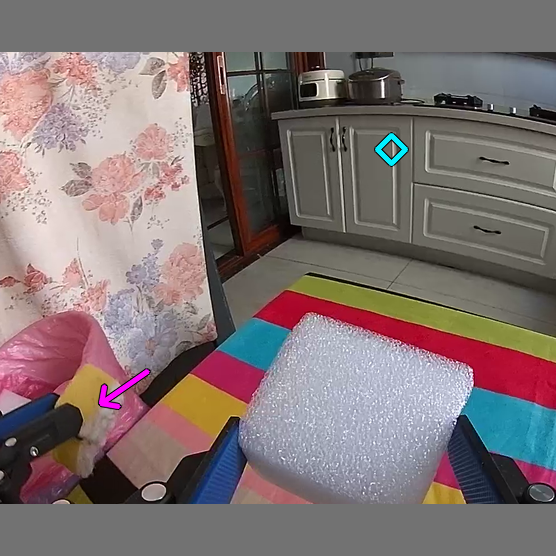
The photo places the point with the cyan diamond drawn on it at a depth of 150 cm.
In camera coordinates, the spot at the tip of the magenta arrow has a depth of 19 cm.
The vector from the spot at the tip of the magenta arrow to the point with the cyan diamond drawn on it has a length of 160 cm.
